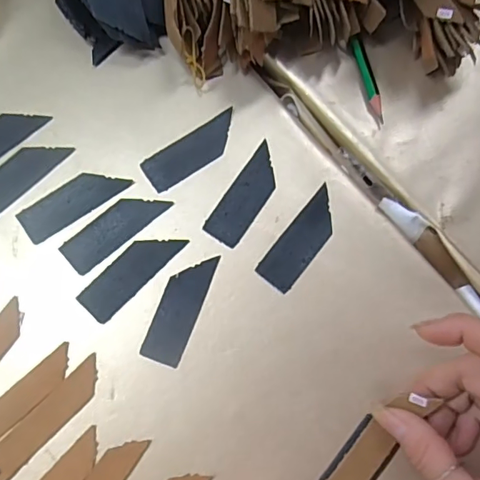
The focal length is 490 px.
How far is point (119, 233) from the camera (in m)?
0.287
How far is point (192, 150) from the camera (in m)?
0.300
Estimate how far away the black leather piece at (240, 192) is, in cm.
29.4
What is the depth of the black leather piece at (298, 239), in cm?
28.8
